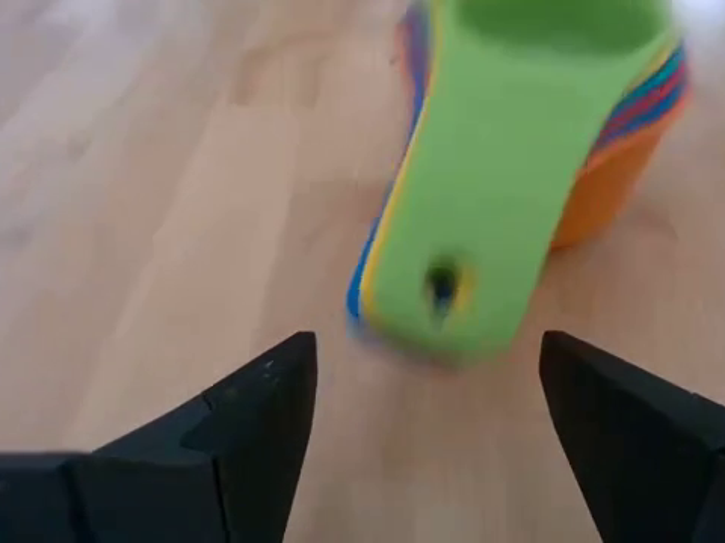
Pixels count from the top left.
> If I drew a straight line from the spot at (539, 296) to the green cup seen at (505, 166), how long would it be, in cm? Tell me briefly.
Estimated: 7.2cm.
> How far does the spot at (623, 233) sit from the spot at (571, 42), in cm? Tell me briefly.
roughly 8.7cm
> Estimate how far from the lens the green cup seen at (505, 166) is. (in cm) Tell me briefly.
It's about 10.6cm away.
> Any idea how far the spot at (500, 192) is from the spot at (437, 433), in cm? Tell me briefly.
7.1cm
> The spot at (571, 521) from the spot at (23, 36), distance, in cm? Tell me briefly.
Looks like 36.9cm.
